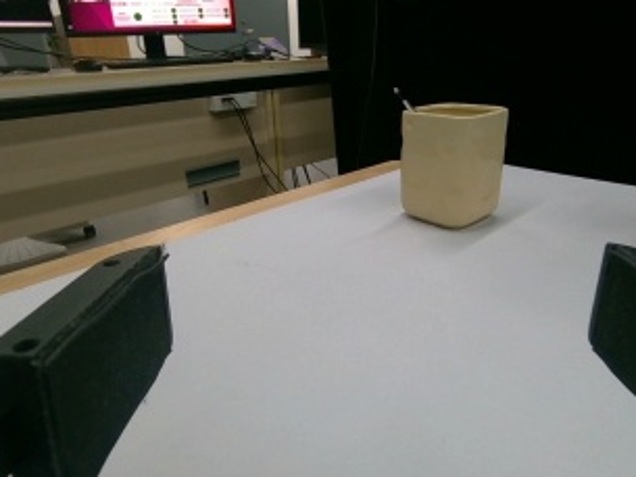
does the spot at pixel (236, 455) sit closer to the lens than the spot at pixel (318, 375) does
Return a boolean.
True
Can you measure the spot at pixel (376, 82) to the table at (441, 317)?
125.5 centimeters.
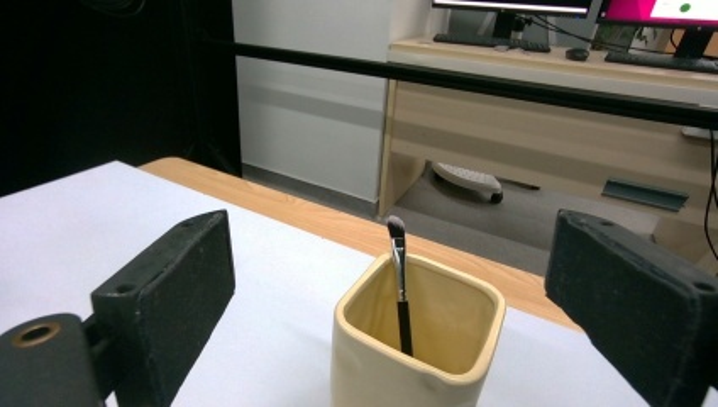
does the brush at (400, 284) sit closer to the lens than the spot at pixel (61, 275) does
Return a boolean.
True
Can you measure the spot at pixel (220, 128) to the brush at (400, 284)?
145.6 centimeters.
